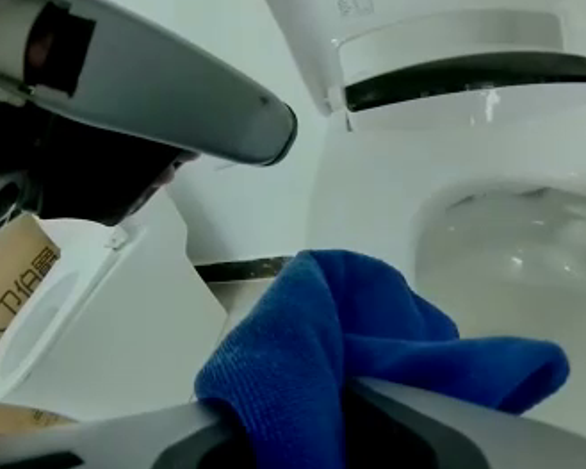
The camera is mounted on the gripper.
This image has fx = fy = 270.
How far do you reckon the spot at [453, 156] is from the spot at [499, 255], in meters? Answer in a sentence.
Measured point to point, the spot at [453, 156] and the spot at [499, 255] are 0.189 m apart.
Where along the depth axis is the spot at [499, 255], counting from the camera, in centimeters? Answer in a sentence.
In this image, the depth of the spot at [499, 255] is roughly 31.3 cm.
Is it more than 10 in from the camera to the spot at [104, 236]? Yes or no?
Yes.
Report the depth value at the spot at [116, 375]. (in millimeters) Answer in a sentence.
The spot at [116, 375] sits 479 mm from the camera.
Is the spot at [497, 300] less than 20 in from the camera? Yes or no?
Yes.
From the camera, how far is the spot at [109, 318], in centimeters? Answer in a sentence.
Seen from the camera, the spot at [109, 318] lies at a depth of 48.5 cm.
